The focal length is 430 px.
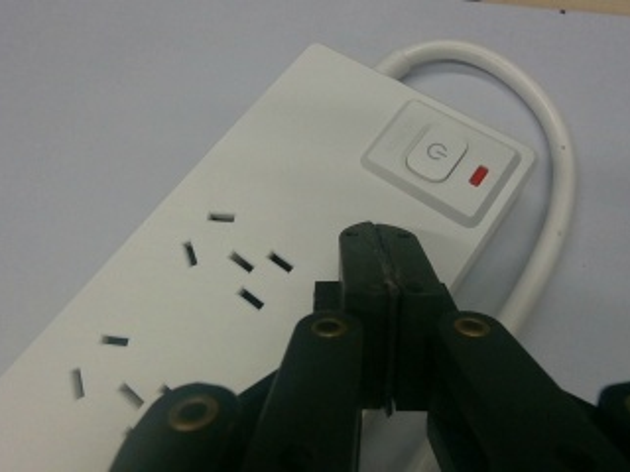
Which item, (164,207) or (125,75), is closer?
(164,207)

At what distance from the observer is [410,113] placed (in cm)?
12.8

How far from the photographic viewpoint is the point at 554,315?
124mm

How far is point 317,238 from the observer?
0.119 metres

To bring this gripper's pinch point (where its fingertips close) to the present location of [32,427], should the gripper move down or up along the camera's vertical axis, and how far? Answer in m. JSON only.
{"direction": "down", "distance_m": 0.041}

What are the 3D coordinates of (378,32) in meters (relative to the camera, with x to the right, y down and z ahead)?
(0.027, -0.084, 0.176)

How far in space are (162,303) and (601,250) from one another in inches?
5.22

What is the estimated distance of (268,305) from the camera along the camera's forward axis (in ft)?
0.372

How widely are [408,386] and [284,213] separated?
0.063m

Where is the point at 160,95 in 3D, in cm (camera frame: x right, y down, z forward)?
(-6.4, -5.9, 18.2)

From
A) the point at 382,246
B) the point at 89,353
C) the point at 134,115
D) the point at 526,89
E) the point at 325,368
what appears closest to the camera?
the point at 325,368

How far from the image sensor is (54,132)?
18.3 cm

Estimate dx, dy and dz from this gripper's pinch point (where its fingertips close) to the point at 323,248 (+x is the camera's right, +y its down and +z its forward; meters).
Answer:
(-0.012, -0.005, 0.005)

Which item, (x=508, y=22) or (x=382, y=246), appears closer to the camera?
(x=382, y=246)

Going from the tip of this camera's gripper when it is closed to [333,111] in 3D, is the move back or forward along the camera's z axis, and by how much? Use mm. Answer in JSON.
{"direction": "forward", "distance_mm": 22}

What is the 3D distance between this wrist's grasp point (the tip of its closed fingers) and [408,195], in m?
0.024

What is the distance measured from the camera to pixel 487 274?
0.432ft

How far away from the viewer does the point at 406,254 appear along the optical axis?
0.086 meters

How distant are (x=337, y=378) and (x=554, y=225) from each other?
0.098m

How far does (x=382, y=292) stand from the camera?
76mm

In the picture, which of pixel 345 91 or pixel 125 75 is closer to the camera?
pixel 345 91

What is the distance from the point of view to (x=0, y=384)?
118 mm

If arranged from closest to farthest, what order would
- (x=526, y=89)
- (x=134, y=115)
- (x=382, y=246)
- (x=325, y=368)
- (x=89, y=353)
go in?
(x=325, y=368)
(x=382, y=246)
(x=89, y=353)
(x=526, y=89)
(x=134, y=115)

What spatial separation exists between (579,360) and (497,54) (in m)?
0.109

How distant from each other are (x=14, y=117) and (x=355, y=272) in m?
0.184

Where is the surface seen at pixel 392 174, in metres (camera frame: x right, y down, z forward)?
(0.022, -0.018, 0.121)

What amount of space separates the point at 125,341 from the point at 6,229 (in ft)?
0.294
